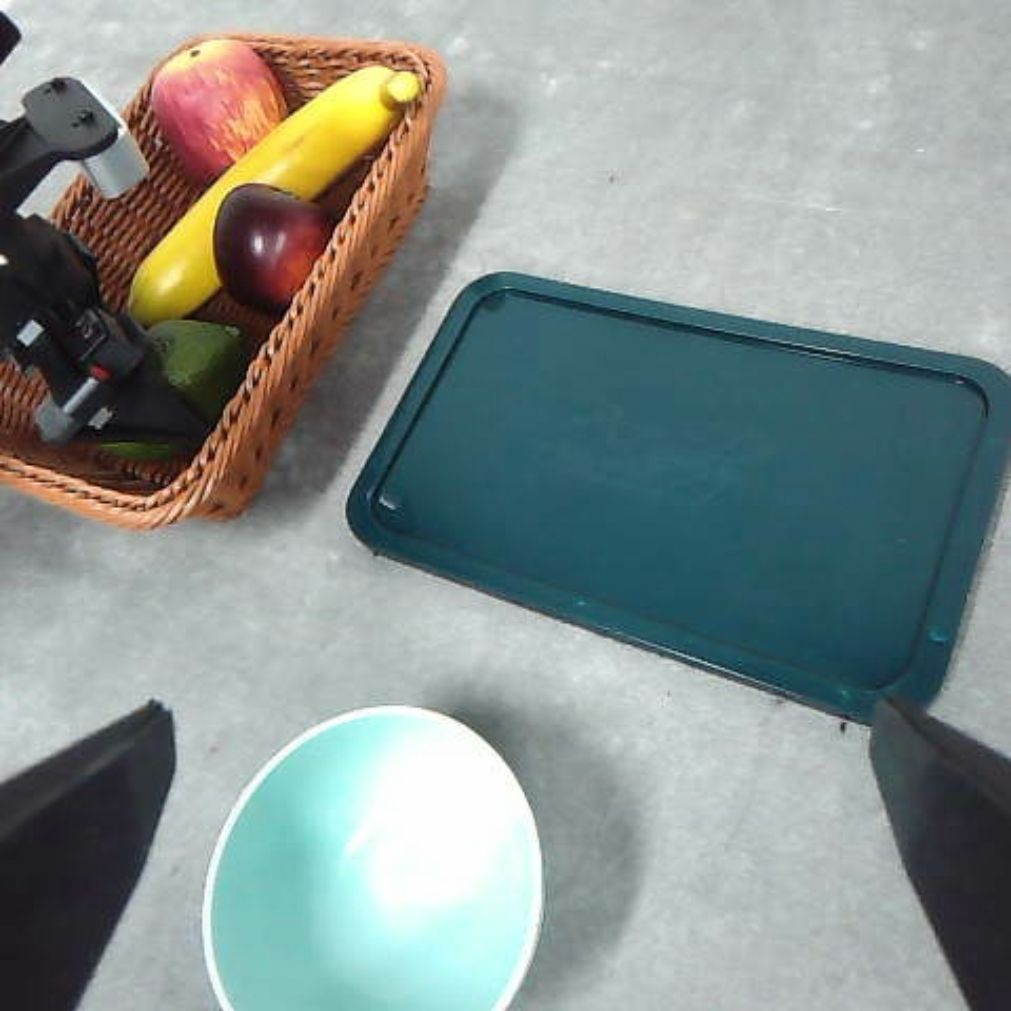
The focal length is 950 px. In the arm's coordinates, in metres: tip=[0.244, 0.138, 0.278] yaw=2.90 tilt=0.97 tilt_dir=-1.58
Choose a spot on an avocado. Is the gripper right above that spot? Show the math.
Avocado: at (201, 365)
Spot straight below the gripper: (748, 968)
Gap right in the image ≈ -0.215 m
Gap up in the image ≈ 0.253 m
Image right, in the arm's axes = (cos(yaw), sin(yaw)) = (cos(2.90), sin(2.90)) = (-0.971, 0.239)
Image up, in the arm's axes = (-sin(yaw), cos(yaw)) = (-0.239, -0.971)
Move = gap right × image right + gap up × image up = -0.215 × (-0.971, 0.239) + 0.253 × (-0.239, -0.971) = (0.148, -0.297) m
Target = tip + move = (0.244, 0.138) + (0.148, -0.297) = (0.392, -0.159) m
Length of the move = √(0.148² + (-0.297)²) = 0.332 m
Lined up (within 0.02 m)? 0.332 ≥ 0.02, so no
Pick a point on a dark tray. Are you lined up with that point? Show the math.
Dark tray: at (696, 485)
Spot straight below the gripper: (748, 968)
Gap right in the image ≈ 0.002 m
Gap up in the image ≈ 0.187 m
Image right, in the arm's axes = (cos(yaw), sin(yaw)) = (cos(2.90), sin(2.90)) = (-0.971, 0.239)
Image up, in the arm's axes = (-sin(yaw), cos(yaw)) = (-0.239, -0.971)
Move = gap right × image right + gap up × image up = 0.002 × (-0.971, 0.239) + 0.187 × (-0.239, -0.971) = (-0.047, -0.181) m
Target = tip + move = (0.244, 0.138) + (-0.047, -0.181) = (0.197, -0.043) m
Length of the move = √((-0.047)² + (-0.181)²) = 0.187 m
Lined up (within 0.02 m)? 0.187 ≥ 0.02, so no
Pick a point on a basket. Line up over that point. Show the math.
Basket: at (285, 359)
Spot straight below the gripper: (748, 968)
Gap right in the image ≈ -0.167 m
Gap up in the image ≈ 0.243 m
Image right, in the arm's axes = (cos(yaw), sin(yaw)) = (cos(2.90), sin(2.90)) = (-0.971, 0.239)
Image up, in the arm's axes = (-sin(yaw), cos(yaw)) = (-0.239, -0.971)
Move = gap right × image right + gap up × image up = -0.167 × (-0.971, 0.239) + 0.243 × (-0.239, -0.971) = (0.104, -0.276) m
Target = tip + move = (0.244, 0.138) + (0.104, -0.276) = (0.348, -0.138) m
Length of the move = √(0.104² + (-0.276)²) = 0.295 m
Lined up before moving (within 0.02 m)? 0.295 ≥ 0.02, so no
